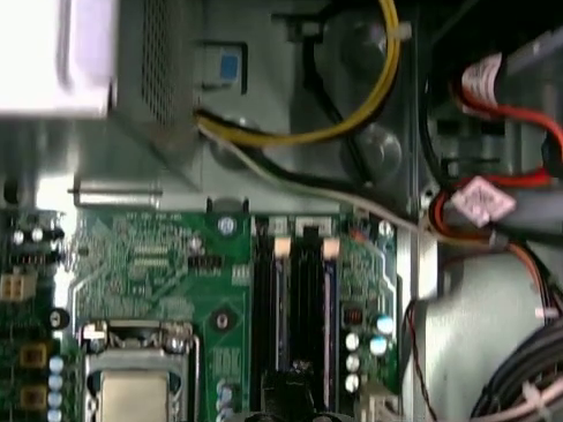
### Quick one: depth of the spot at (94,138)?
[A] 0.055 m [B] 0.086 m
[B] 0.086 m

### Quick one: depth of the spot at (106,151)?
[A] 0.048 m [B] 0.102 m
[B] 0.102 m

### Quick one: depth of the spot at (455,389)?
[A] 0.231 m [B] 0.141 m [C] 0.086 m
[A] 0.231 m

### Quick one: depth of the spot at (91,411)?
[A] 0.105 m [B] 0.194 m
[B] 0.194 m

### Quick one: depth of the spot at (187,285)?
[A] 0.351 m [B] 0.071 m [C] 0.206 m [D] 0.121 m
[C] 0.206 m

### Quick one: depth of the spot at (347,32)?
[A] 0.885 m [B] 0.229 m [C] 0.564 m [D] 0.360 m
[B] 0.229 m

